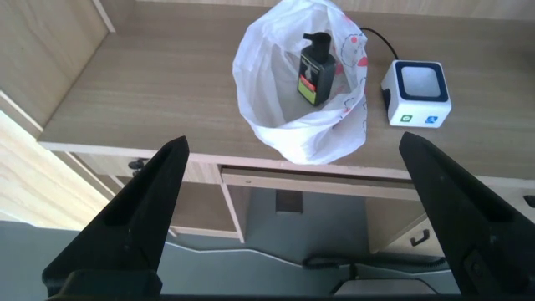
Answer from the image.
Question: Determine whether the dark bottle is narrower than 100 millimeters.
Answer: Yes

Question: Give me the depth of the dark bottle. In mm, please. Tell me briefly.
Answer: Close to 460 millimeters.

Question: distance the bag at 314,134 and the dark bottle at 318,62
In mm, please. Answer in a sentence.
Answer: It's about 134 millimeters.

